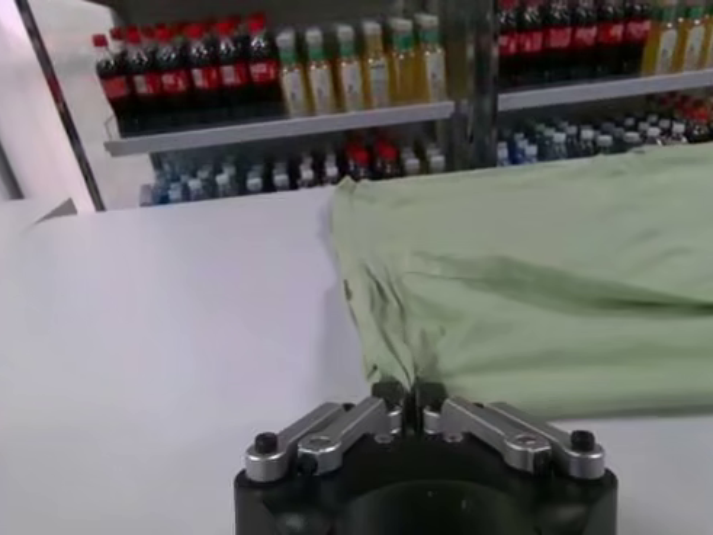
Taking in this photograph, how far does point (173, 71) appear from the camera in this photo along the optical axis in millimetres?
1196

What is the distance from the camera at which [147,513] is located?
0.195 meters

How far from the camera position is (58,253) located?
420 mm

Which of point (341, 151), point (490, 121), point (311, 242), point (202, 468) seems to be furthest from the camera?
point (341, 151)

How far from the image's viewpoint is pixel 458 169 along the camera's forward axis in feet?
4.295

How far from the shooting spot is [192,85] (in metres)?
1.217

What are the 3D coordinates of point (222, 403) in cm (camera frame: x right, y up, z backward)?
(-6.7, -6.9, -24.4)

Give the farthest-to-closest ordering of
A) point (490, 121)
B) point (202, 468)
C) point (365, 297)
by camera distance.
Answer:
point (490, 121)
point (365, 297)
point (202, 468)

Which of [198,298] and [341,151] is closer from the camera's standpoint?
[198,298]

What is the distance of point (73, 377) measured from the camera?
0.274 m

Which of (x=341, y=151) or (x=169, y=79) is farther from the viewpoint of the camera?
(x=341, y=151)

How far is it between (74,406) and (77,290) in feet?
0.445

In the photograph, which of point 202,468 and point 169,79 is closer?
point 202,468

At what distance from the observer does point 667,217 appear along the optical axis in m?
0.370

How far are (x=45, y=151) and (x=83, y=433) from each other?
83.87 inches

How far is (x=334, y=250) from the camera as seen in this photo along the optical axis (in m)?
0.373

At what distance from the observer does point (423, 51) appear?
1.223 m

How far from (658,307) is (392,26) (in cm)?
114.0

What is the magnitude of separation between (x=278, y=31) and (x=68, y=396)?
1.235 meters

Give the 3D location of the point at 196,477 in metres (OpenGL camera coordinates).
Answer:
(-0.069, -0.090, -0.207)

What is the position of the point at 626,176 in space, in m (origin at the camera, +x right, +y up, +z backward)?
(0.256, 0.086, -0.441)

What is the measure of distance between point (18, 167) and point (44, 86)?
339 millimetres

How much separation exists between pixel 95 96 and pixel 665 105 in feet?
5.770
